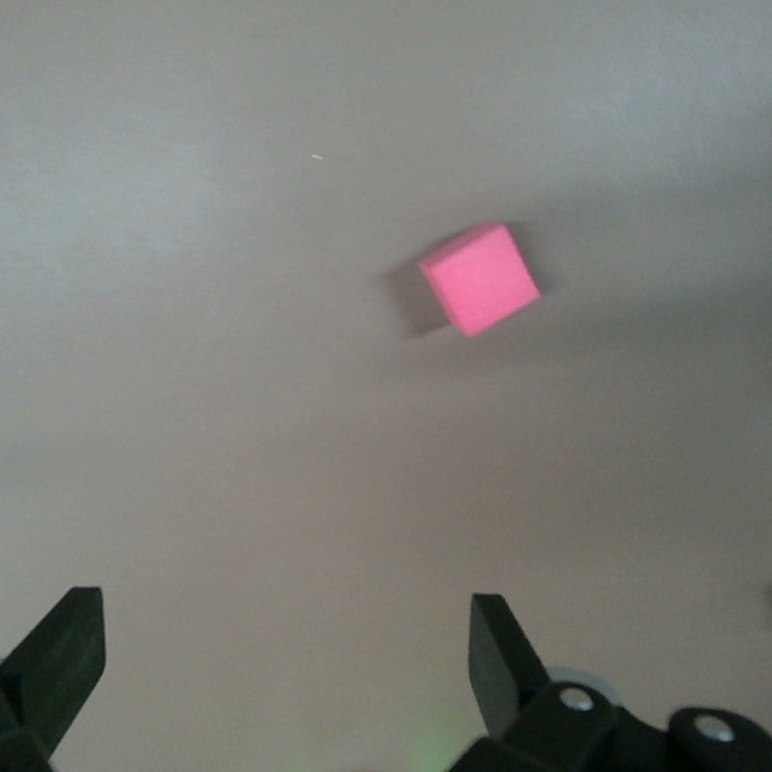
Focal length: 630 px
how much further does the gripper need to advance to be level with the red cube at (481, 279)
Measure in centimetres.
30 cm.

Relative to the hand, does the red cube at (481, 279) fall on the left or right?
Right.

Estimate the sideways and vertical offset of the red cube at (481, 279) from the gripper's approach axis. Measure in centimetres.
Right: 12 cm, up: 12 cm.

